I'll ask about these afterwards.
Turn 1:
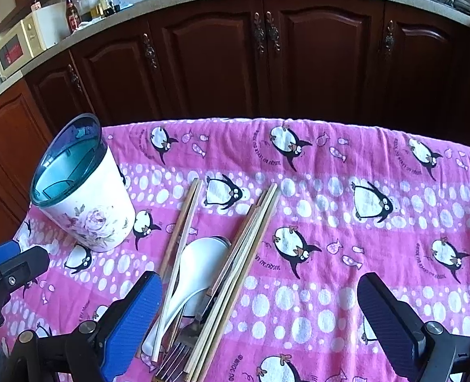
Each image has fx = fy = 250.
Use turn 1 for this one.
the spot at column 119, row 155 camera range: 391 millimeters
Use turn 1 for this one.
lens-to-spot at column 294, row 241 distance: 261 millimeters
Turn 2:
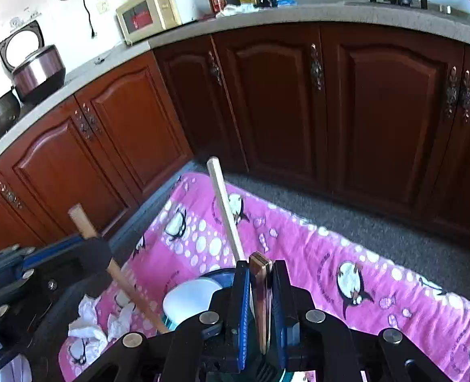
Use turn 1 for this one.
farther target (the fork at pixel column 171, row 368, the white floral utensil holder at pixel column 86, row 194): the white floral utensil holder
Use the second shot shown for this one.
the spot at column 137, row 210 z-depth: 1235 millimeters
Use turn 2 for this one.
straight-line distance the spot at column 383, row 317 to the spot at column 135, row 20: 1647 millimeters
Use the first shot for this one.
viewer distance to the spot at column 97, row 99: 948 millimeters
